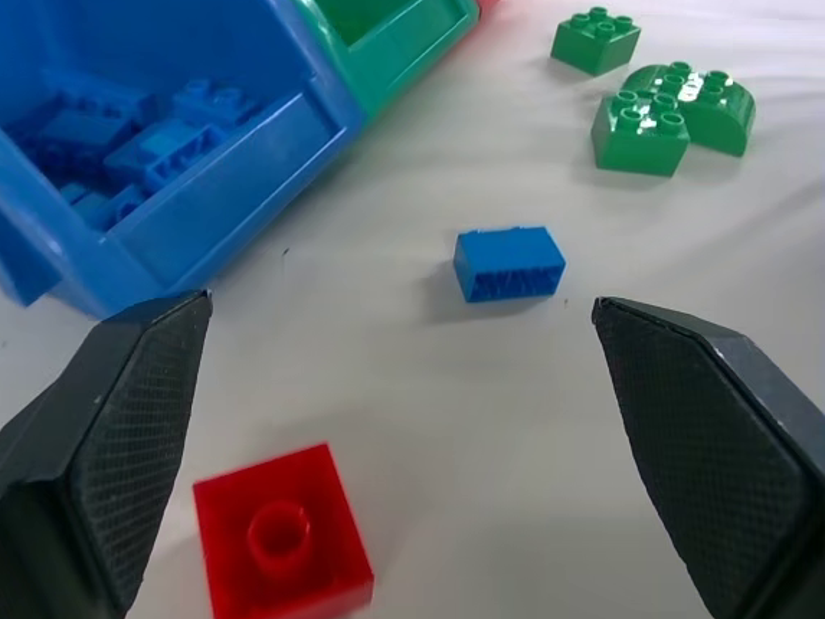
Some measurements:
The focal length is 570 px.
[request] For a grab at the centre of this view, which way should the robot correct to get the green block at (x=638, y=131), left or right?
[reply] right
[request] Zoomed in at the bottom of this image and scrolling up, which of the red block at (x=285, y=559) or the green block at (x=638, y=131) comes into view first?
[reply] the red block
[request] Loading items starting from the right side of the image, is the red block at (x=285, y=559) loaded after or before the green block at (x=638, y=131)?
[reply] after
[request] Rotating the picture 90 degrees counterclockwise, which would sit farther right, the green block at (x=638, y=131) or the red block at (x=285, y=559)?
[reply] the red block
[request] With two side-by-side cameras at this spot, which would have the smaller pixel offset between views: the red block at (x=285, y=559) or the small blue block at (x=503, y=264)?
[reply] the small blue block
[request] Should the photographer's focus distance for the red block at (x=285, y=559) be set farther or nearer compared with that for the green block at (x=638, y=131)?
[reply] nearer
